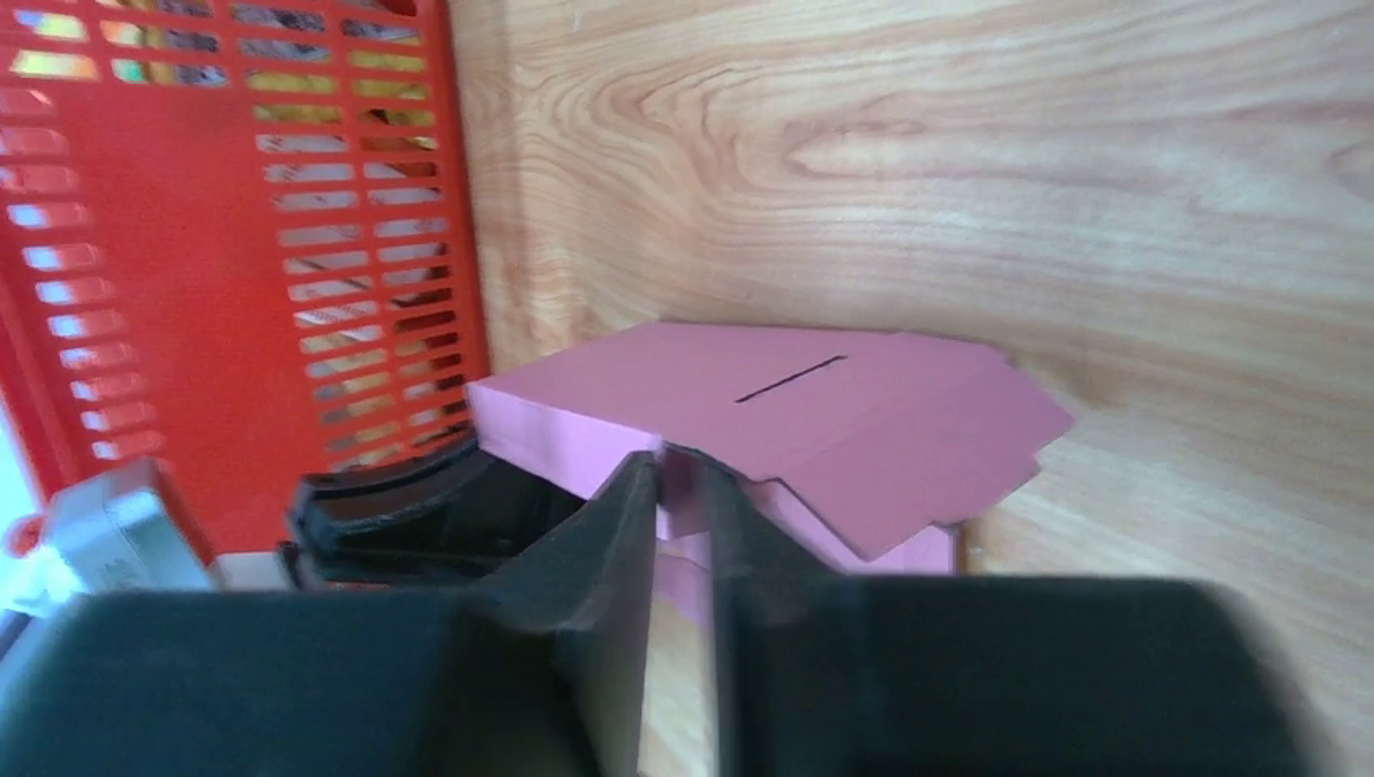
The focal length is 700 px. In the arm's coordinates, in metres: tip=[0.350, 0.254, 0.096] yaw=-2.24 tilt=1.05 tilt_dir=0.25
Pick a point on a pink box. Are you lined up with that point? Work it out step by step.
Pink box: pixel (880, 429)
Where the gripper would land if lowered vertically: (671, 462)
Gap right in the image ≈ 0.030 m
Gap up in the image ≈ 0.010 m
Image right, in the arm's axes = (cos(yaw), sin(yaw)) = (cos(-2.24), sin(-2.24)) = (-0.620, -0.784)
Image up, in the arm's axes = (-sin(yaw), cos(yaw)) = (0.784, -0.620)
Move = gap right * image right + gap up * image up = 0.030 * (-0.620, -0.784) + 0.010 * (0.784, -0.620) = (-0.011, -0.030) m
Goal = tip + move = (0.350, 0.254) + (-0.011, -0.030) = (0.339, 0.224) m
Distance to move = sqrt((-0.011)^2 + (-0.030)^2) = 0.032 m
Lined up (within 0.02 m)? 0.032 >= 0.02, so no
